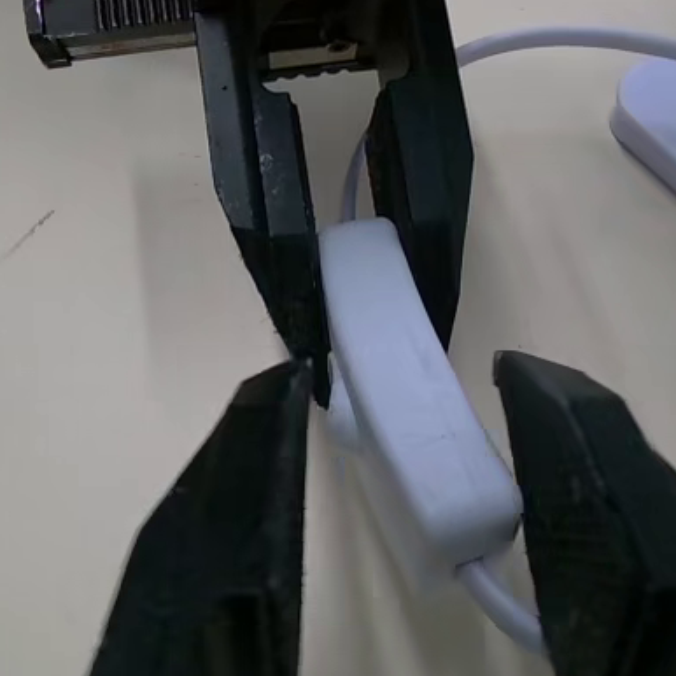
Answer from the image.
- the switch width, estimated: 2 cm
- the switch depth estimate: 9 cm
